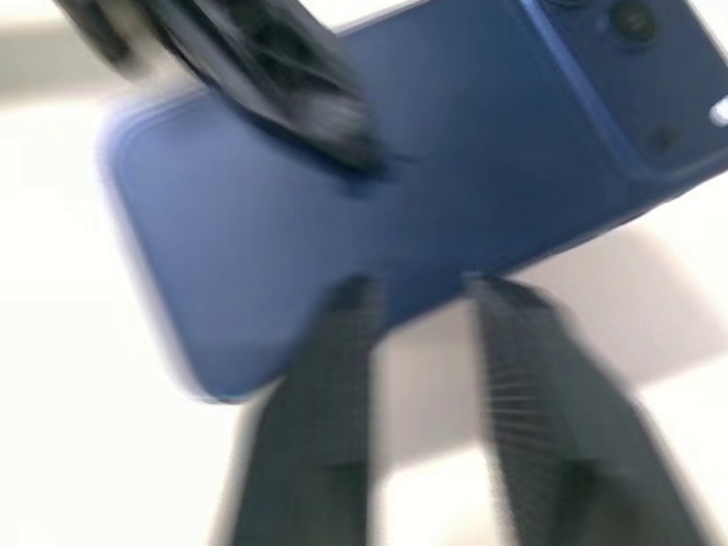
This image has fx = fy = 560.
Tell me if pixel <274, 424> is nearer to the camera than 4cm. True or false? False.
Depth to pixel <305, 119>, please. Around 12.2cm.
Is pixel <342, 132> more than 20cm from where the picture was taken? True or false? False.
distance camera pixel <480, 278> Around 9.9cm.
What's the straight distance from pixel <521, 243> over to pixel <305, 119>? Around 5.3cm.
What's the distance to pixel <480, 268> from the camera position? Around 11.2cm.
